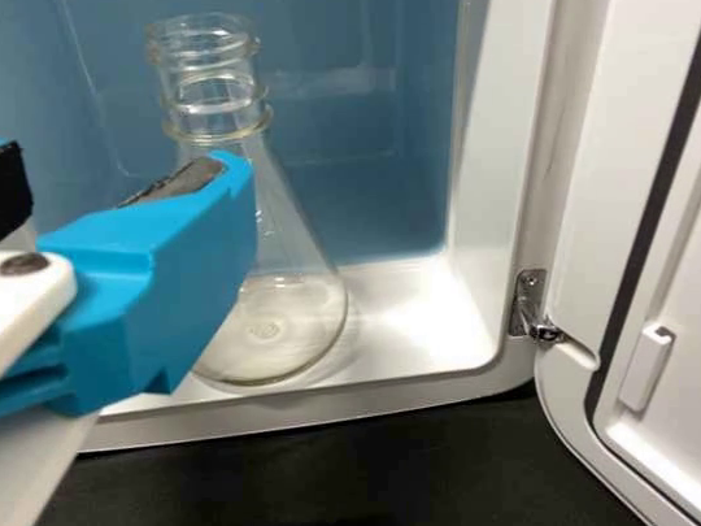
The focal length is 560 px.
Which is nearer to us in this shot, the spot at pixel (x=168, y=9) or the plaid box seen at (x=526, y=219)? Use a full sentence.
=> No plaid box in view, so I can't say.
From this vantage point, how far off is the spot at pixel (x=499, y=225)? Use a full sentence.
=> The camera sees the spot at pixel (x=499, y=225) at a depth of 223 mm.
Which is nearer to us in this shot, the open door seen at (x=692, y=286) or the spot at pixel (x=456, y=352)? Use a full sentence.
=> In this photo, of the open door seen at (x=692, y=286) and the spot at pixel (x=456, y=352), the one closer to the camera is the open door seen at (x=692, y=286).
